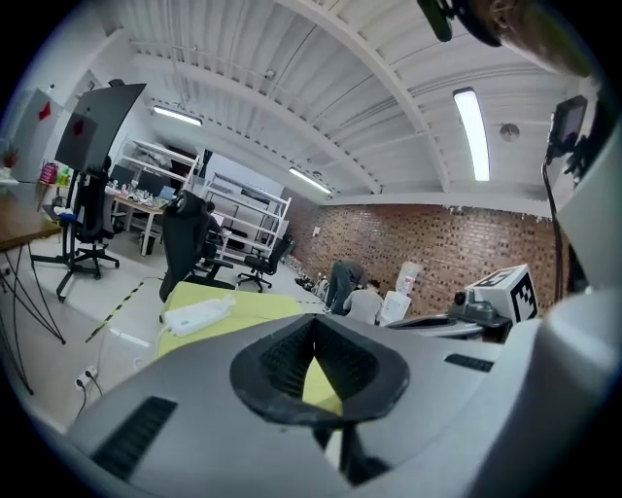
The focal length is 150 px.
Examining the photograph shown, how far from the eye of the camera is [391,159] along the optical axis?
2110 mm

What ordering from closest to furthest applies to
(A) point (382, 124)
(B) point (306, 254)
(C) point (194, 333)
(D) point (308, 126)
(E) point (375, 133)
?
(C) point (194, 333) → (A) point (382, 124) → (E) point (375, 133) → (D) point (308, 126) → (B) point (306, 254)

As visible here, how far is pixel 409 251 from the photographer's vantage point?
2.212 m

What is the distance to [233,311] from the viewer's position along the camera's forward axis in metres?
0.501

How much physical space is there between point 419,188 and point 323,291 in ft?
9.496

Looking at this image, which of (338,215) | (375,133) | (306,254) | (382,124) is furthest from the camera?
(306,254)

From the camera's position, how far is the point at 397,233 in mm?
2480

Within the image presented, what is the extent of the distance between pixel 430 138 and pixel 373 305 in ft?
7.296

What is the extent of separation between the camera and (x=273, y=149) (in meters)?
3.140

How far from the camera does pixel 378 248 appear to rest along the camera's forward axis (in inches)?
107.90

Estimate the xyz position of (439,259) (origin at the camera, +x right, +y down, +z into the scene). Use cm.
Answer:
(191.8, 24.0, 177.9)

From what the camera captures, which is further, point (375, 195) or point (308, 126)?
point (375, 195)

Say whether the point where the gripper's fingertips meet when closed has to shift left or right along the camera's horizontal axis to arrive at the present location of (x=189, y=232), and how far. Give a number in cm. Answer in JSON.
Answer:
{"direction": "left", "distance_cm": 93.1}

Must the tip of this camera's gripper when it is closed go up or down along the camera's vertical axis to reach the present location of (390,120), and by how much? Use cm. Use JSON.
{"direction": "up", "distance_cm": 161.5}

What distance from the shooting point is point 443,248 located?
1.767 m

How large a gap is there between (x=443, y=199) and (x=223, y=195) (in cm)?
435.2

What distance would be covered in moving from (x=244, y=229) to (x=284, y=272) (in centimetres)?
194.8

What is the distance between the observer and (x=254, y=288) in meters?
2.323

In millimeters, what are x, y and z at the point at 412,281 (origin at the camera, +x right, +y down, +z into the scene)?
(1478, 564, 1866)

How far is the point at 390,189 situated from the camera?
289.2cm

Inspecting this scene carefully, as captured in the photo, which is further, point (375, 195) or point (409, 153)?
point (375, 195)

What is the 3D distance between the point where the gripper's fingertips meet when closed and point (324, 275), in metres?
3.714

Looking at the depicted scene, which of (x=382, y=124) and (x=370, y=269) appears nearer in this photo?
(x=382, y=124)

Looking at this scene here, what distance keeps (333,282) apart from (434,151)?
8.056ft

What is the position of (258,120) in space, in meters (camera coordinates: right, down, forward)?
(-1.008, -2.313, 2.175)

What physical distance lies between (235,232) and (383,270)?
4155mm

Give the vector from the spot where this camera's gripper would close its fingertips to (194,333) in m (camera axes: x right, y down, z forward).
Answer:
(-0.340, 0.202, 0.201)
